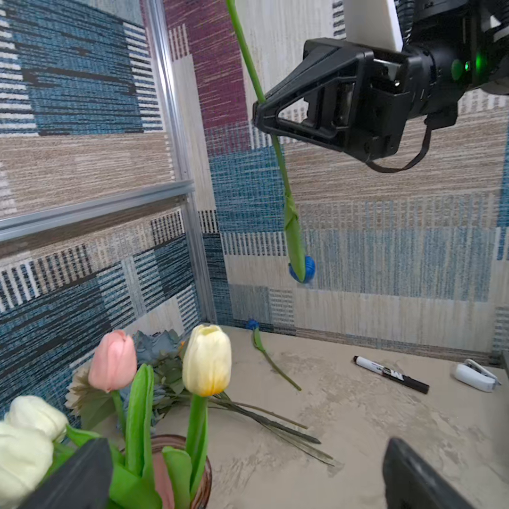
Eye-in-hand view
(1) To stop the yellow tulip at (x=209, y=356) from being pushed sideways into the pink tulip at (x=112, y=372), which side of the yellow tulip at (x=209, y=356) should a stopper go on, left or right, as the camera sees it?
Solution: left
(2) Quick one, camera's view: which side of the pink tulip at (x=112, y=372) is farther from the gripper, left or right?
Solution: left
